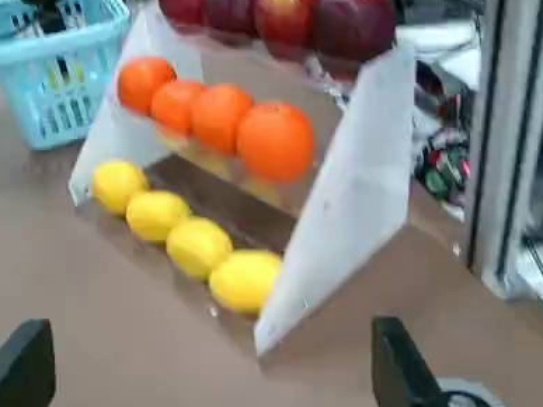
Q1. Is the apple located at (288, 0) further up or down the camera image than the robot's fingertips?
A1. up

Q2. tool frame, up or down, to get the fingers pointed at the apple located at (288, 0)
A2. up

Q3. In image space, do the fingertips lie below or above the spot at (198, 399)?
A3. above

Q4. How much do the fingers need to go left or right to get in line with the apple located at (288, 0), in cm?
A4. 4.6 centimeters right

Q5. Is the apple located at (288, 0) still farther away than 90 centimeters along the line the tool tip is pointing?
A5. no

